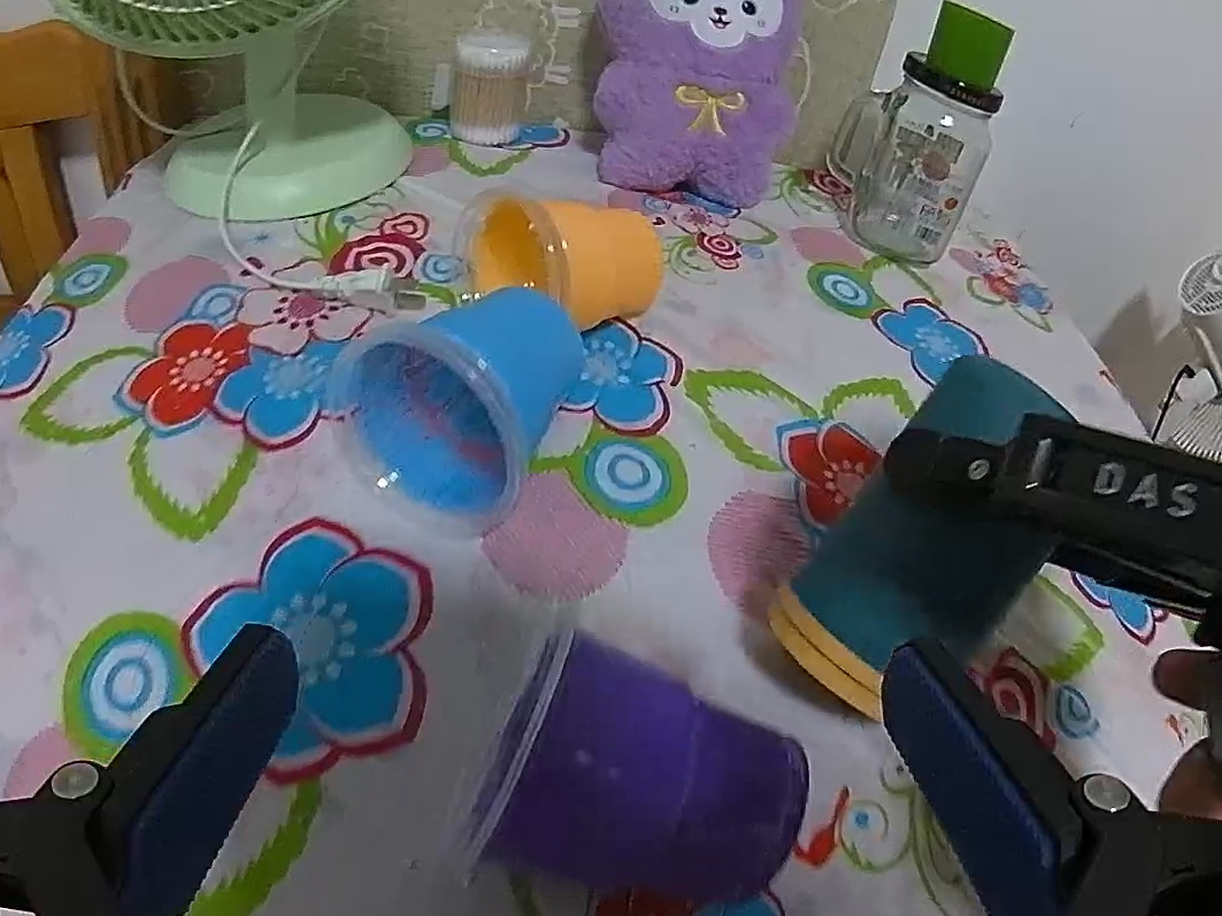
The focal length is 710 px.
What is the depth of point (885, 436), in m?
0.327
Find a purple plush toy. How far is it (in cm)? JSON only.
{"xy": [702, 4], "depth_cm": 39.0}
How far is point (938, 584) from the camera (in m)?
0.182
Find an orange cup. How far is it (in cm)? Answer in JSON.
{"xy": [575, 252], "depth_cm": 28.5}
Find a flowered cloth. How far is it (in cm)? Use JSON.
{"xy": [133, 486], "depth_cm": 24.0}
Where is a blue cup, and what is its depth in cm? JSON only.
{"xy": [447, 402], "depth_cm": 26.4}
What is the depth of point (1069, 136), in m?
0.528
